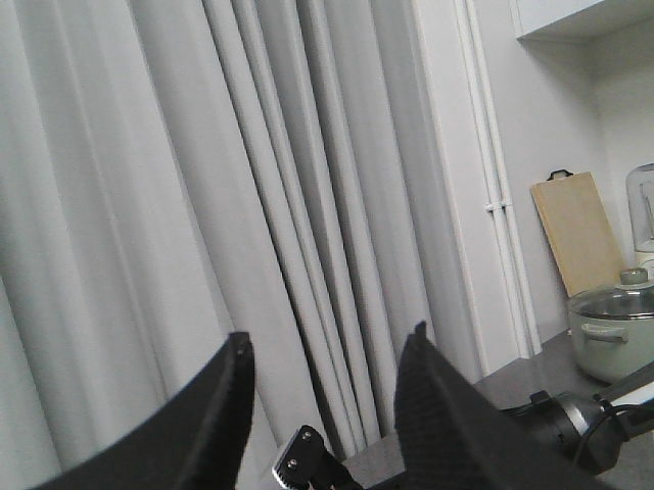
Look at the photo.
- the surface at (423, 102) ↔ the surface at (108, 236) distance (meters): 0.696
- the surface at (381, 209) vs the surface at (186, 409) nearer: surface at (186, 409)
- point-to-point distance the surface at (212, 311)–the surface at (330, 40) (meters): 0.541
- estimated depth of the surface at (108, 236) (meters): 0.681
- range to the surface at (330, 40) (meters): 0.937
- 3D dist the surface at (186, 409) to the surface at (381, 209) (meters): 0.916
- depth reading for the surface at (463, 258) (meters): 1.105
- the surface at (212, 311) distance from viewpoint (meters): 0.725
